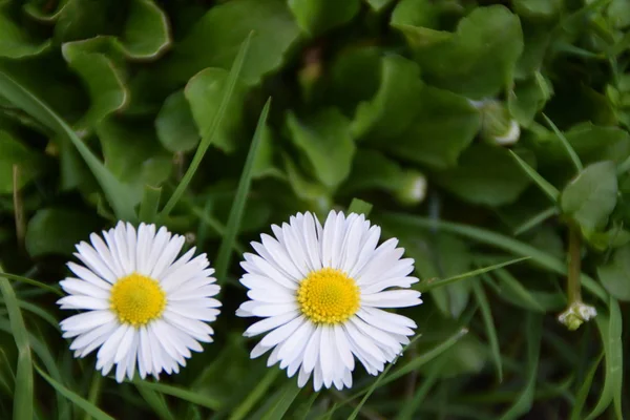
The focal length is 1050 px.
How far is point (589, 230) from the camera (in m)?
0.15
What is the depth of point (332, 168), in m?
0.15
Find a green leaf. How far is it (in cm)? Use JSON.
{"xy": [240, 198], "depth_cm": 14.0}
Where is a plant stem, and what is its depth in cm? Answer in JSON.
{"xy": [574, 266], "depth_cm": 14.9}
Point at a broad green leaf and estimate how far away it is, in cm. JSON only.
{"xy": [475, 54], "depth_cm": 14.8}
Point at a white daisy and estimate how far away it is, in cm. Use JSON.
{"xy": [329, 297], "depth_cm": 13.3}
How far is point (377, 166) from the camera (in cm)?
15.4
